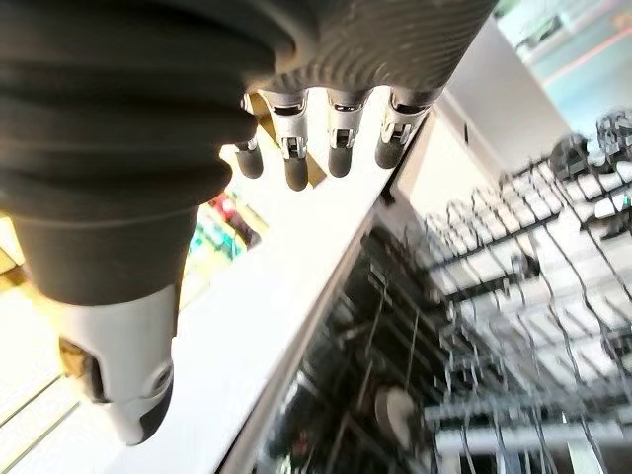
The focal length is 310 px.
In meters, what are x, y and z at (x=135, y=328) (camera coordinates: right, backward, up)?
(-0.035, -0.067, -0.016)

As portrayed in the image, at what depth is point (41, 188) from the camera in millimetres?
47

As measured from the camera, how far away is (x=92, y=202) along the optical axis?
4.9cm

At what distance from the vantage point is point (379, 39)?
63mm

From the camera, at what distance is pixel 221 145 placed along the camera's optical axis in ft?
0.203

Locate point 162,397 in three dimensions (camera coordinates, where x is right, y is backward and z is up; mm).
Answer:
(-37, -84, -38)

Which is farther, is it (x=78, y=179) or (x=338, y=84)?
(x=338, y=84)

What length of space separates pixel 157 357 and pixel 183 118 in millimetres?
54

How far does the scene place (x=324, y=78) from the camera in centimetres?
7.6

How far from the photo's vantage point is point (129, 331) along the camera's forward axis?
0.218ft

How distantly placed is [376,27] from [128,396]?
0.096m

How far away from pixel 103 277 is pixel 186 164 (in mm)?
26

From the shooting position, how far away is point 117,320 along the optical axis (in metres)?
0.064

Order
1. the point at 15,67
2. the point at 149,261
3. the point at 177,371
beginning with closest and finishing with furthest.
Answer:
the point at 15,67 < the point at 149,261 < the point at 177,371

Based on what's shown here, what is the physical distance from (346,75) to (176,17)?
4.2 cm

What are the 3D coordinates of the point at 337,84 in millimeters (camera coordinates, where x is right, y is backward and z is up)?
(9, -78, 42)

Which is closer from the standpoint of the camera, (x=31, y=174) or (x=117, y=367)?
(x=31, y=174)

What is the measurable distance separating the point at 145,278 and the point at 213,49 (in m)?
0.042

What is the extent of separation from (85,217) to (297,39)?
49mm

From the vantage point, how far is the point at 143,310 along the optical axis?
0.216 ft

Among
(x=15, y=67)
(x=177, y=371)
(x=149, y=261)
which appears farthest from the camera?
(x=177, y=371)

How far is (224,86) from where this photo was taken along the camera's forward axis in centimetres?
5.4

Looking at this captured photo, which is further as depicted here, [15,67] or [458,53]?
[458,53]
